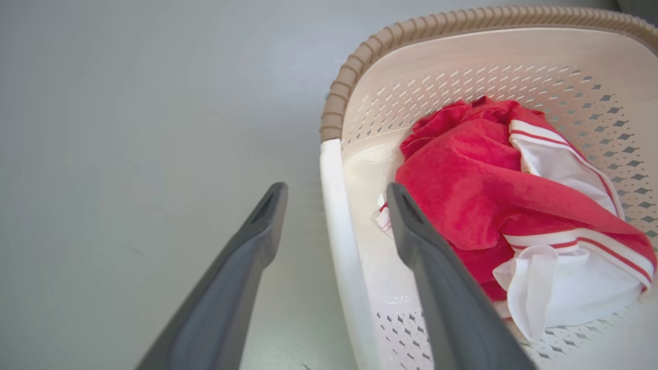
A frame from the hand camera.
Pixel x=326, y=339 is how far from the camera?
=> Around 8.9 inches.
Pixel x=568, y=302 is how far from the camera?
=> Around 6.1 inches.
Pixel x=289, y=72 is how far from the camera?
=> Around 10.9 inches.
